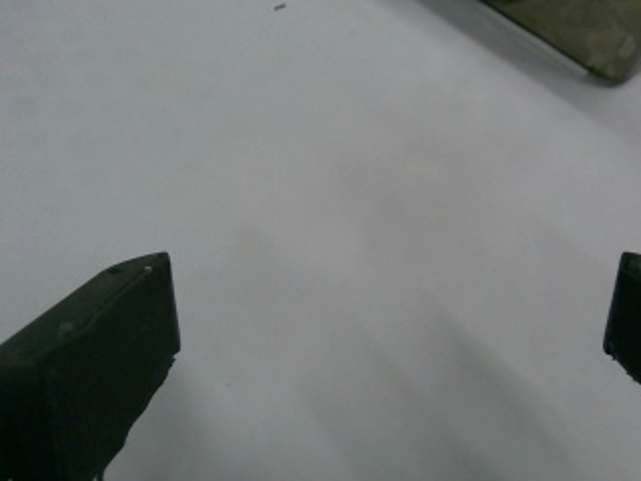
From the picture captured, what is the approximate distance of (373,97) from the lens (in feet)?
0.58

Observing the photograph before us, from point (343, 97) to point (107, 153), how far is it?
94 millimetres

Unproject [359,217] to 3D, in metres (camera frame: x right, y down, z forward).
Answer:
(0.014, -0.008, 0.152)

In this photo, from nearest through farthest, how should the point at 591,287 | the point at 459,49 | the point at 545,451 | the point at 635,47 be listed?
the point at 545,451, the point at 591,287, the point at 635,47, the point at 459,49

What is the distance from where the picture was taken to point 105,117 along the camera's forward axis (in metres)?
0.18

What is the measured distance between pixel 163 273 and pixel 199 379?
56 mm

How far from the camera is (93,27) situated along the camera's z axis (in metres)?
0.20

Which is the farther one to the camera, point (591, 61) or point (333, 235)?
point (591, 61)

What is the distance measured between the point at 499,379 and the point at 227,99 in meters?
0.14

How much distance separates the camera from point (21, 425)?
2.30 inches

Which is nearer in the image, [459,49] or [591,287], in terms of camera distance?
[591,287]

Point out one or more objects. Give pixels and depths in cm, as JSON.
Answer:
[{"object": "basket", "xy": [589, 31], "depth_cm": 16.6}]

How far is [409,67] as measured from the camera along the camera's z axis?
0.607 feet

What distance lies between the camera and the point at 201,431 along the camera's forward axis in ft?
0.41

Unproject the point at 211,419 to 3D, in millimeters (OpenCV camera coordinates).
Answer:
(-30, 50, 125)

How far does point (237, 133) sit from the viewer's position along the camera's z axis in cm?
17.2

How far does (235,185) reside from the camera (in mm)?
161

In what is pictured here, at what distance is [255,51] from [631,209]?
164 millimetres
